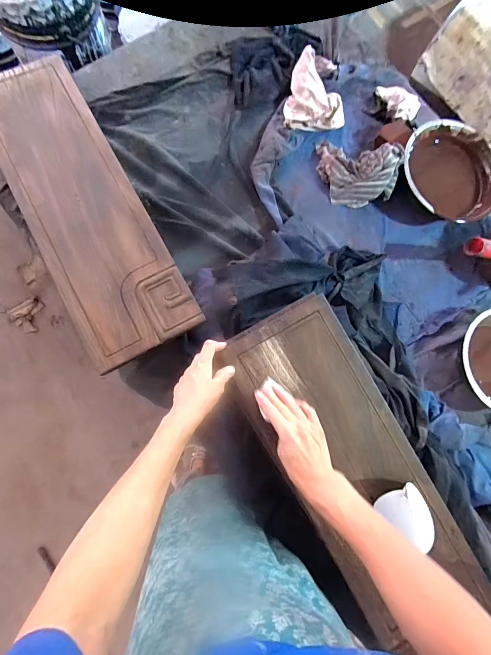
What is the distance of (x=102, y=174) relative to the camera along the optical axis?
0.632 meters

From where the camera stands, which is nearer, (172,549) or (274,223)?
(172,549)

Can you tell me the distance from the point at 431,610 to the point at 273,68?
1035 millimetres

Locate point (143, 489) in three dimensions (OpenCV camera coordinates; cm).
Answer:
(-11.2, 17.9, 33.7)

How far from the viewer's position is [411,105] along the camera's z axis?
2.500ft

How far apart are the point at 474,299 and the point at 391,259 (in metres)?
0.230

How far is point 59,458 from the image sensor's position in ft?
3.812

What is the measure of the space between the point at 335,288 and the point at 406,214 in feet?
0.952

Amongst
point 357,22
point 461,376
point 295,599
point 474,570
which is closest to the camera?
point 295,599

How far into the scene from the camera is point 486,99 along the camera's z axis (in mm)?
1442

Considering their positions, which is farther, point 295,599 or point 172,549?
point 172,549

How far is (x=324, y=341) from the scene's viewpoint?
54.2 cm

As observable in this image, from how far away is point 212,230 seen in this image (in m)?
0.682

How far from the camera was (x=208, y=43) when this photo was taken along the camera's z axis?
0.767 m

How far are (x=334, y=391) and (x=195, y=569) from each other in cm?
35.2

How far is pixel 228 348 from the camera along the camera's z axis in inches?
20.92

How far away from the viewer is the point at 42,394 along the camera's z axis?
45.62 inches

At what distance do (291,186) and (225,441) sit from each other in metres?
0.594

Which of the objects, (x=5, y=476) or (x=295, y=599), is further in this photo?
(x=5, y=476)

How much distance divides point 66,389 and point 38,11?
1.111 metres

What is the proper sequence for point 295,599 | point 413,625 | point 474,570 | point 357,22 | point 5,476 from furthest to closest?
1. point 357,22
2. point 5,476
3. point 474,570
4. point 295,599
5. point 413,625

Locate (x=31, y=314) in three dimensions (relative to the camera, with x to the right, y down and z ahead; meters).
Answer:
(-0.835, -0.053, 1.192)

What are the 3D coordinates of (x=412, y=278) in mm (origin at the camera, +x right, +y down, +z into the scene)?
(405, -118, 739)
